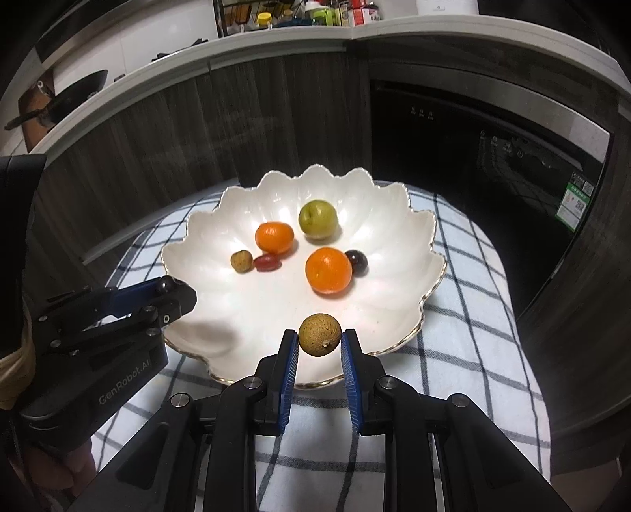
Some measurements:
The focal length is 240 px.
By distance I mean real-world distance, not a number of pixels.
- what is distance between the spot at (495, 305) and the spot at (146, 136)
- approximately 73.8 cm
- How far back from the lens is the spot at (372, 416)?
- approximately 6.3 cm
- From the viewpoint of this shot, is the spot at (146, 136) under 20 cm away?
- no
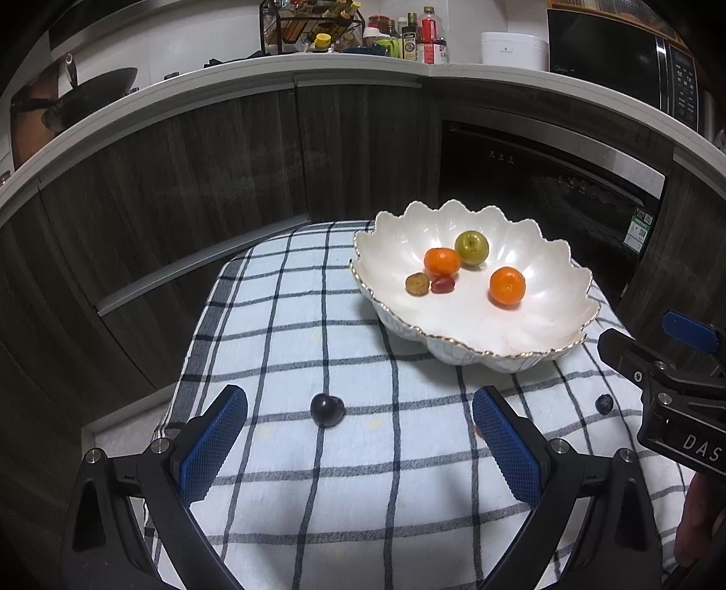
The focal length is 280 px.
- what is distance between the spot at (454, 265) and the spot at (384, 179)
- approximately 49.1 cm
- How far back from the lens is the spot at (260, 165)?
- approximately 51.2 cm
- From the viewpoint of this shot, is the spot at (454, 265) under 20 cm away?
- no
